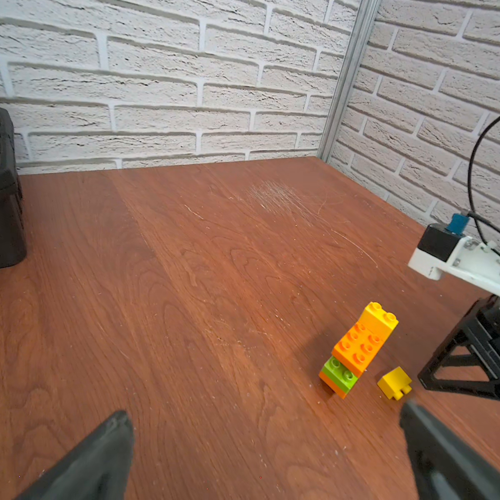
Tell me which way, left or right, the TCP should go for the orange block at (356, 351). Reply in plain English.
Answer: Right, as far as I can tell.
What's the approach distance from the fingertips to the yellow lego brick at (378, 320)? Reply in plain English.
Answer: Around 159 mm forward.
Does the yellow lego brick at (378, 320) appear on the right-hand side relative to the gripper?
Answer: Yes
Moving forward 300 mm along where it's aimed, does the hand stay short of the orange block at (356, 351)?
Answer: No
